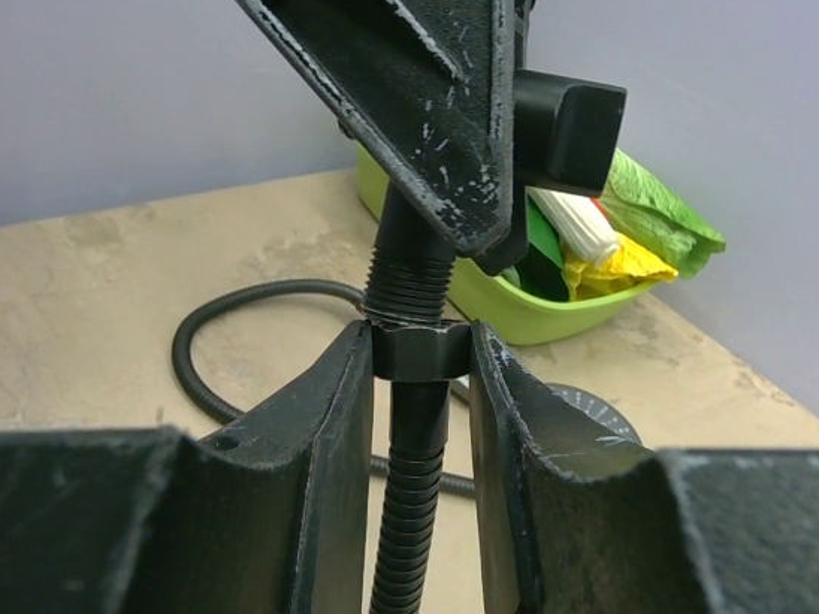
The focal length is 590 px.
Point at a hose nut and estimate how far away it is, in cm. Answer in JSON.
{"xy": [419, 345], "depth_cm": 13.5}
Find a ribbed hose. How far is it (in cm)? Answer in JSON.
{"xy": [413, 510], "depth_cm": 14.5}
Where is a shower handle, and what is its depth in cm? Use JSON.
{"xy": [407, 278], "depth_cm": 13.5}
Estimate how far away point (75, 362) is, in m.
0.42
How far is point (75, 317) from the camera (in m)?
0.45
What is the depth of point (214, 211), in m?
0.61
